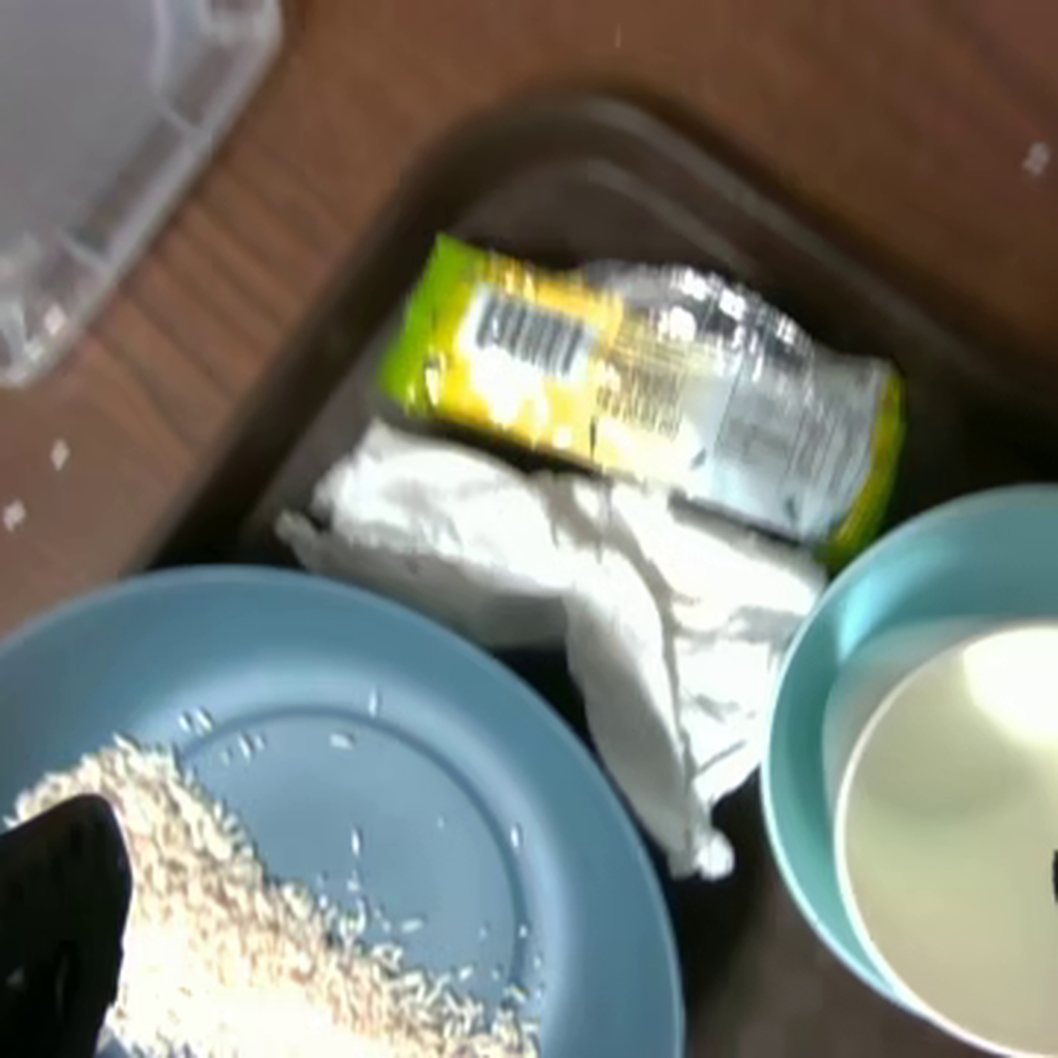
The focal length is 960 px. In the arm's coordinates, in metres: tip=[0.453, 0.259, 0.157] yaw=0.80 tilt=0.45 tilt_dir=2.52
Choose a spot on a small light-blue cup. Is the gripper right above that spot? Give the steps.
Small light-blue cup: at (1030, 553)
Spot straight below the gripper: (623, 675)
Gap right in the picture ~ 0.089 m
Gap up in the picture ~ 0.031 m
Picture right, in the arm's axes = (cos(yaw), sin(yaw)) = (cos(0.80), sin(0.80)) = (0.697, 0.717)
Picture up, in the arm's axes = (-sin(yaw), cos(yaw)) = (-0.717, 0.697)
Move = gap right * picture right + gap up * picture up = 0.089 * (0.697, 0.717) + 0.031 * (-0.717, 0.697) = (0.040, 0.085) m
Goal = tip + move = (0.453, 0.259) + (0.040, 0.085) = (0.493, 0.344) m
Distance to move = sqrt(0.040**2 + 0.085**2) = 0.094 m
Lined up (within 0.02 m)? 0.094 >= 0.02, so no
